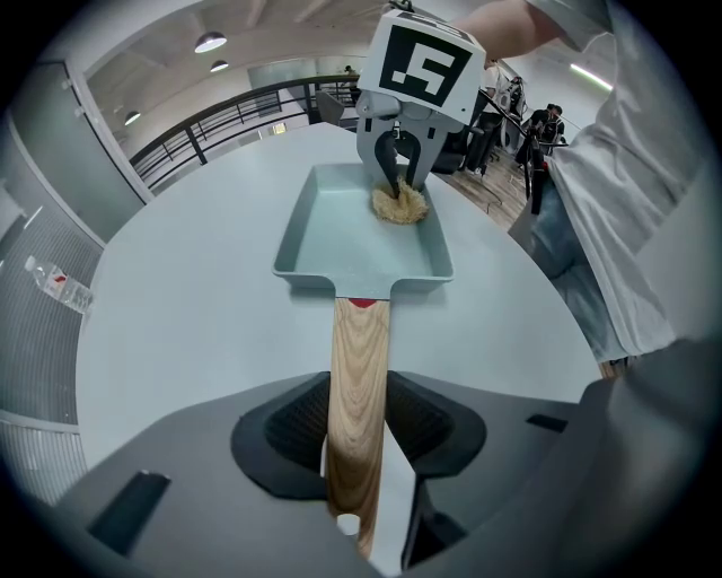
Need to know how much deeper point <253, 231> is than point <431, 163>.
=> Approx. 0.042 m.
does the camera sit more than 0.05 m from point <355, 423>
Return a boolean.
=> True
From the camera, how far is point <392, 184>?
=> Approx. 0.194 m.
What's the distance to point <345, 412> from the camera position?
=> Approx. 0.089 m.
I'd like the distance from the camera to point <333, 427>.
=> Approx. 0.086 m.
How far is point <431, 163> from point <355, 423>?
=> Approx. 0.250 m.
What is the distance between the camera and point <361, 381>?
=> Approx. 0.096 m.
